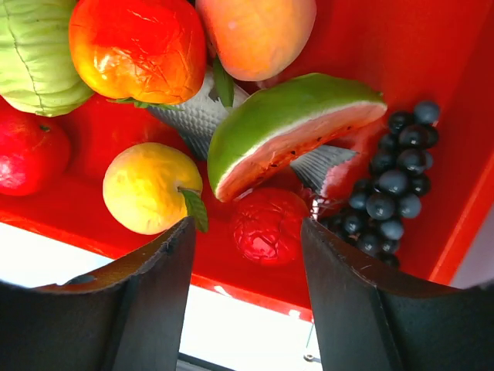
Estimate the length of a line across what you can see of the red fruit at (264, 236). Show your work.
Physical size ≈ 6.2 cm
Edge pixels: (259, 264), (275, 188)
Size in the image = sqrt((275 - 259)^2 + (264 - 188)^2) = 78 px
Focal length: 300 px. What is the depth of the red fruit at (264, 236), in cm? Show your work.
Distance from the camera = focal length * physical size / size in the image = 300 * 6.2 / 78 = 23.8 cm
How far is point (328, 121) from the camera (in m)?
0.205
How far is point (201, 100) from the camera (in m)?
0.230
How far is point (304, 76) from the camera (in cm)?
20.8
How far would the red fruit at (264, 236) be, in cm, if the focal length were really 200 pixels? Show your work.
Distance from the camera = focal length * physical size / size in the image = 200 * 6.2 / 78 = 15.9 cm
